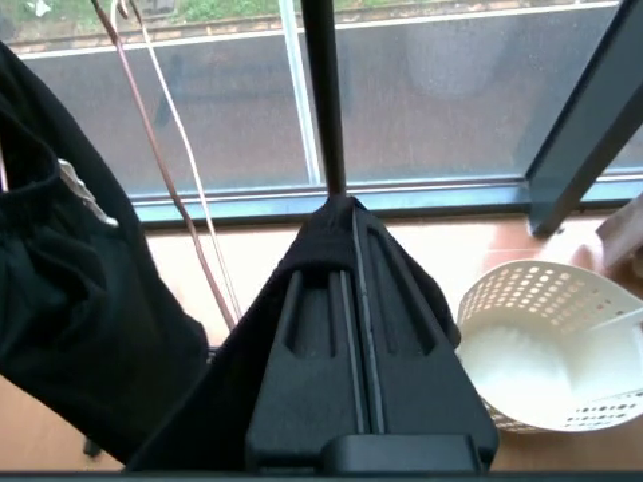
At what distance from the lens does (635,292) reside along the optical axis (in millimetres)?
1283

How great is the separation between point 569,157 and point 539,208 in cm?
23.2

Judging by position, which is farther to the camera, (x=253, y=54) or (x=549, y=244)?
(x=549, y=244)

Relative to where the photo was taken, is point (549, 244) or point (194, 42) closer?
point (194, 42)

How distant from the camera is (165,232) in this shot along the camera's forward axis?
1.513 metres

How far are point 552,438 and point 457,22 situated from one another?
3.418ft

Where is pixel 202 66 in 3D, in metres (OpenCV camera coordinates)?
(-0.278, -0.411, 1.010)

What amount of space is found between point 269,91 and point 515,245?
0.887m

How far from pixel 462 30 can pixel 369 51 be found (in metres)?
0.204

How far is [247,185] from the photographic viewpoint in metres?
1.450

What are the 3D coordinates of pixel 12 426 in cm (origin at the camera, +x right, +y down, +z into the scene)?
(-92.3, 55.5, 125.9)

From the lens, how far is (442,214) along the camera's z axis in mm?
1437

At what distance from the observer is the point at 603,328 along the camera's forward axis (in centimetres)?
102.7

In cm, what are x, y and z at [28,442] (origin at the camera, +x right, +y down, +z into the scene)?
(-85.7, 59.1, 123.4)

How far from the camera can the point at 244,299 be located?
1.379 metres

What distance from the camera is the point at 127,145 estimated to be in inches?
49.42

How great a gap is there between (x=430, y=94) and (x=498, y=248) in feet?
1.834

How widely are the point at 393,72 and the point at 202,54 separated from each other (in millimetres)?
447

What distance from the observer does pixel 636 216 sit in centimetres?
113.5

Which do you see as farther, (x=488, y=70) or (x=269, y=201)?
(x=269, y=201)

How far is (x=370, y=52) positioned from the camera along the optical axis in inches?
38.79
